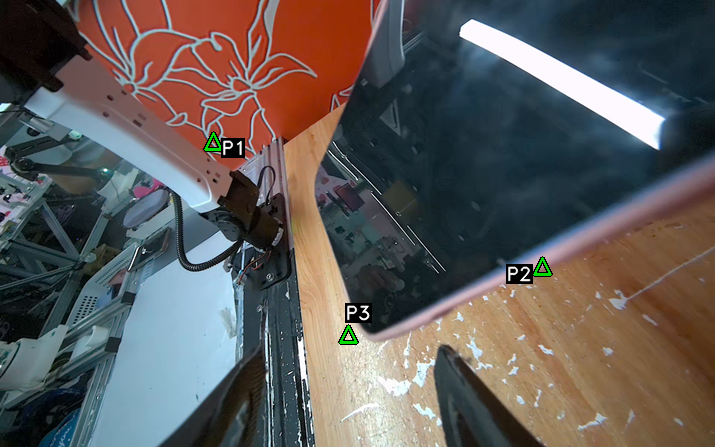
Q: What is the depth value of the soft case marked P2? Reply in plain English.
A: 4.4cm or so.
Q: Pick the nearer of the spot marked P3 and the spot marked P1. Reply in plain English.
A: The spot marked P3 is nearer.
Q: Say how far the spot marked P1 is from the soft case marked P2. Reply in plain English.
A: My estimate is 76.2cm.
